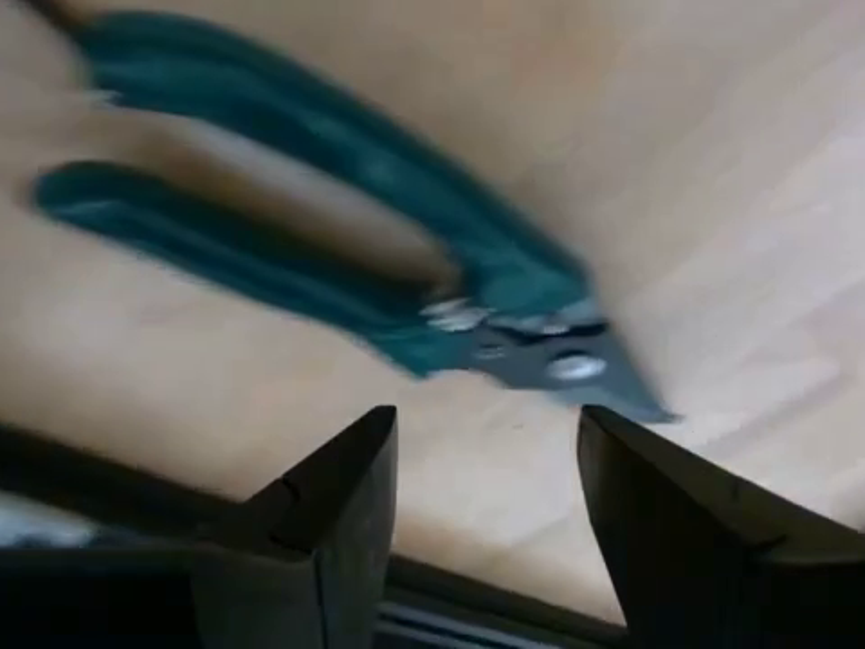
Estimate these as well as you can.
<question>What horizontal-and-vertical displacement aligns the gripper with the pruning shears located at (274, 265)? Use cm. Number only. Positive means right and up.</question>
<answer>(-4.2, +2.5)</answer>
<question>Is the pruning shears located at (274, 265) still farther away than 5 centimeters along the line the tool tip is pointing? (yes/no)</question>
<answer>no</answer>
